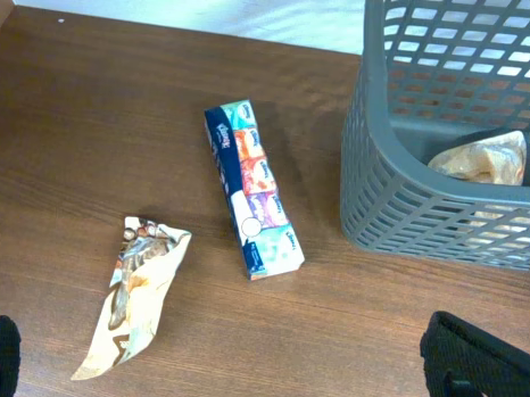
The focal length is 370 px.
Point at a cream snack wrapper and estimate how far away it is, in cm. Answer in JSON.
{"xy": [155, 244], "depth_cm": 47.9}
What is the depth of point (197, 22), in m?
0.703
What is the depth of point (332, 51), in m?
0.700
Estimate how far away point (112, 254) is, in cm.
53.0
